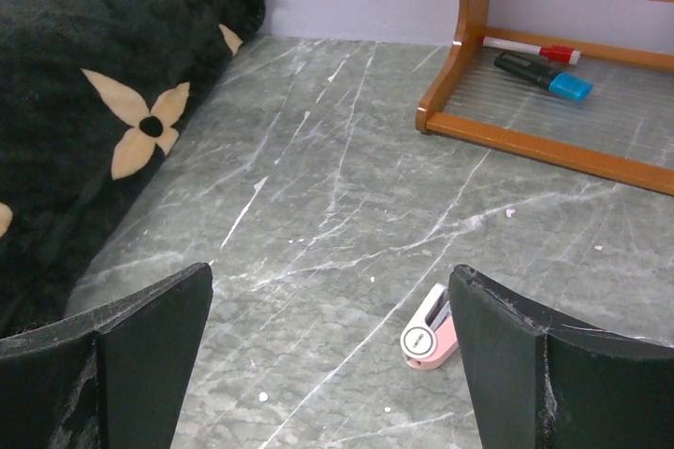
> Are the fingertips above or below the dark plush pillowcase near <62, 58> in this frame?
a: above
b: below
b
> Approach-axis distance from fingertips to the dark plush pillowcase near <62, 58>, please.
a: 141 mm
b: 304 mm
b
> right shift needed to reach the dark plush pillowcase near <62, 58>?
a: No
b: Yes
a
